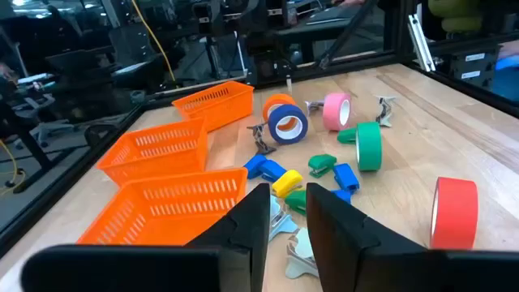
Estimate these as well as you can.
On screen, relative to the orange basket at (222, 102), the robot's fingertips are lower.
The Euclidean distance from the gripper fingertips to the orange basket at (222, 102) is 0.45 m.
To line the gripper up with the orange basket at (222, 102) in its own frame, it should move 0.09 m to the left and 0.04 m down.
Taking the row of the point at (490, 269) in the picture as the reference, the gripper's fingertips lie above it.
